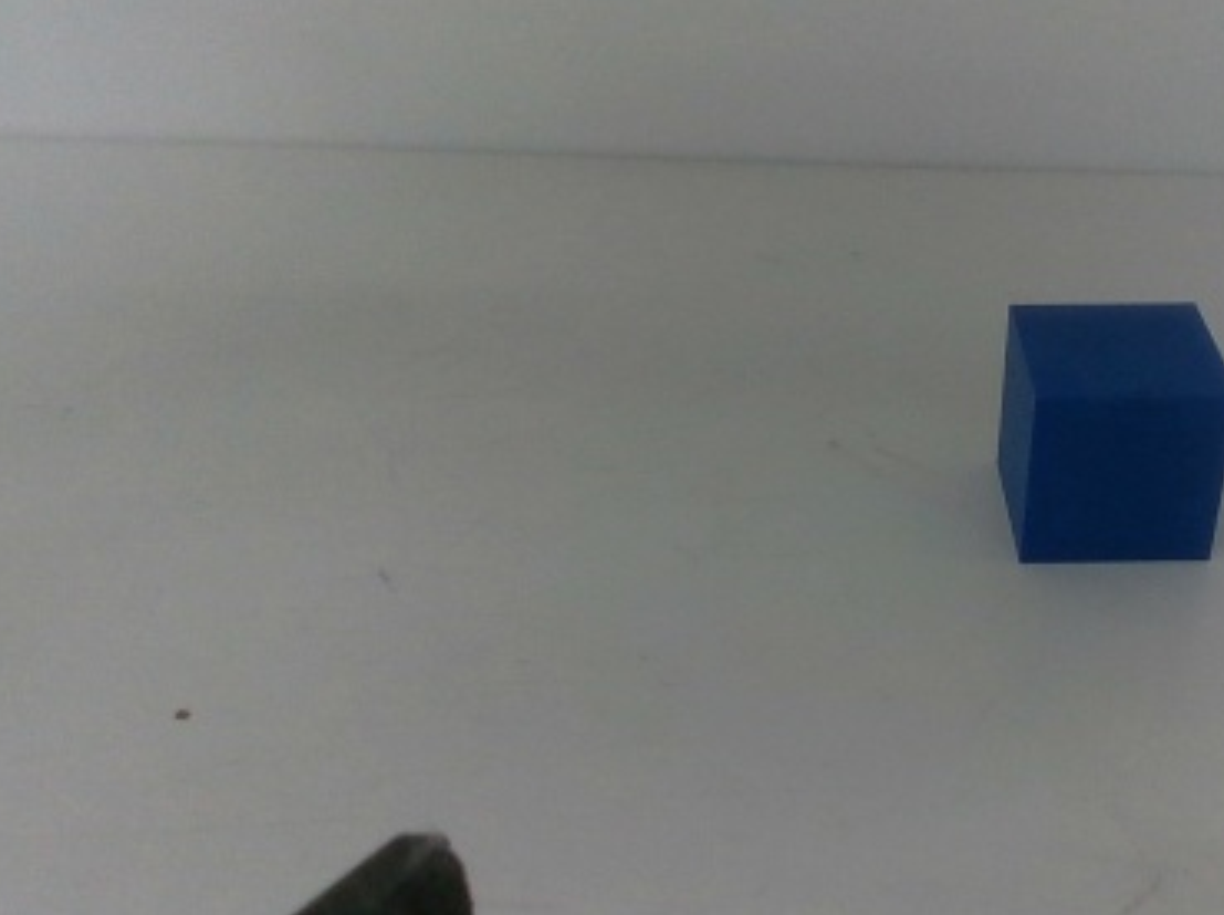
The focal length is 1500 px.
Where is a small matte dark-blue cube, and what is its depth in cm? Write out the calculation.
Pixel: (1119, 382)
Edge pixels: (1117, 306), (1117, 558)
Apparent size = 558 - 306 = 252 px
Real size ≈ 6.8 cm
Depth = focal length × real size / apparent size = 1500 × 6.8 / 252 = 40.5 cm
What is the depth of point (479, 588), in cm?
38.6
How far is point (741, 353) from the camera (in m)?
0.491
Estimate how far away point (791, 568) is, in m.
0.395
